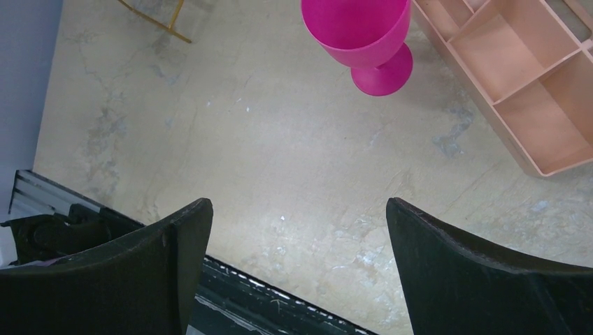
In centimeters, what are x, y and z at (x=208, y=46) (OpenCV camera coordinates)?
(-14.7, -19.6, 47.0)

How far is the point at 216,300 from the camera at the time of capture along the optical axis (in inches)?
17.90

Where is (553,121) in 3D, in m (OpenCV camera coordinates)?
(0.259, -0.052, 0.310)

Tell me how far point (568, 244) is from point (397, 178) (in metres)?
0.181

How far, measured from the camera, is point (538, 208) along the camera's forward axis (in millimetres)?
316

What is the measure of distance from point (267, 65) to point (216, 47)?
0.319ft

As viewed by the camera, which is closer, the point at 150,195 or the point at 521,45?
the point at 521,45

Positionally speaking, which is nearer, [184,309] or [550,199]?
[184,309]

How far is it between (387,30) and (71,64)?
0.613 meters

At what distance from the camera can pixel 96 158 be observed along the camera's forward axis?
0.561m

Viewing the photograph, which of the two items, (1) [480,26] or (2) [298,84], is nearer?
(1) [480,26]

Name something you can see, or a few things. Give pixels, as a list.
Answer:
- peach organiser (532, 77)

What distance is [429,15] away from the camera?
346 millimetres

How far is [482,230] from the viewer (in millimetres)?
334

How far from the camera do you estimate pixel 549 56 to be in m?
0.275

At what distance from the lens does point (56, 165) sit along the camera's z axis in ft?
1.980

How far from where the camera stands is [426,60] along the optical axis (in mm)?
356

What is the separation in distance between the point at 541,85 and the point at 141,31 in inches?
23.18
